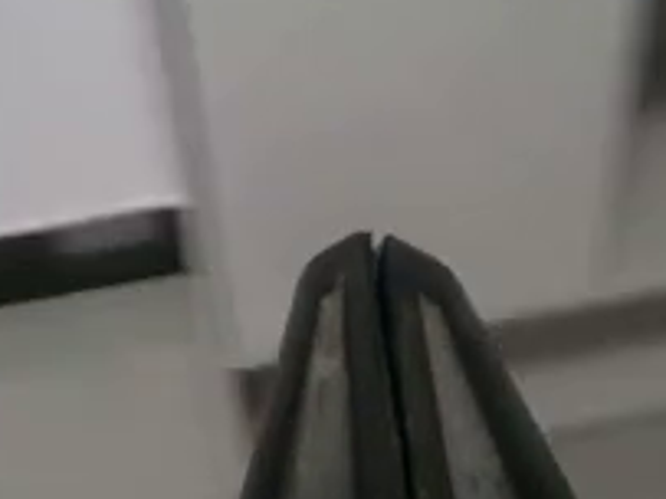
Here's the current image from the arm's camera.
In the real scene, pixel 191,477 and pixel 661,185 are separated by 0.385 meters, point to point.
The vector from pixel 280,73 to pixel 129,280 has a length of 0.393 meters.
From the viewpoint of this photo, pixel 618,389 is 0.780 meters away.
